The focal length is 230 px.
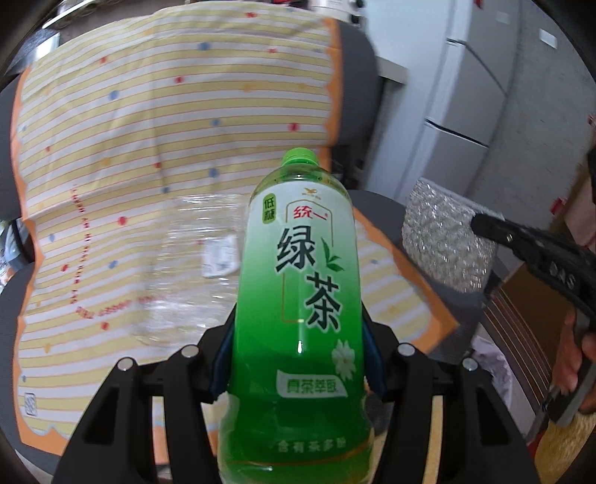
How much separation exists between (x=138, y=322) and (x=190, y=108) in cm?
26.6

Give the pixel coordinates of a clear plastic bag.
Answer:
(186, 268)

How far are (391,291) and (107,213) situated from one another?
43.0 cm

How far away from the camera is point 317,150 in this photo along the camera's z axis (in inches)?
15.28

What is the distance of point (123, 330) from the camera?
0.556 ft

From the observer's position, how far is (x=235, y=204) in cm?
34.9

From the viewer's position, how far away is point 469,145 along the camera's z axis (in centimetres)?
56.1

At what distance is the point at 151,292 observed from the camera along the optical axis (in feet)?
0.68

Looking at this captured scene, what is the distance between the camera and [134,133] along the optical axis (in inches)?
8.61

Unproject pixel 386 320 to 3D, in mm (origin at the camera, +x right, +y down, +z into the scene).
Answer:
(97, 76, 228)

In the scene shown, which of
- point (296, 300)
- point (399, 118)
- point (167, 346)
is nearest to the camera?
point (296, 300)

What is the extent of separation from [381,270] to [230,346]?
238 millimetres

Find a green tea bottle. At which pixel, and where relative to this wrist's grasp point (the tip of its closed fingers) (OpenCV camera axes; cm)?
(298, 298), offset (0.1, -1.7, -4.6)

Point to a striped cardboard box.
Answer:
(522, 317)

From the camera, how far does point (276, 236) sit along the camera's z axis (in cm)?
10.0

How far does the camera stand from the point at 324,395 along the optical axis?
0.223 ft

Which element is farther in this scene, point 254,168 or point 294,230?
point 254,168

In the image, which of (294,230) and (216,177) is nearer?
(294,230)

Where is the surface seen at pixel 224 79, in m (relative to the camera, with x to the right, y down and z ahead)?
(-0.099, -0.232, 0.235)
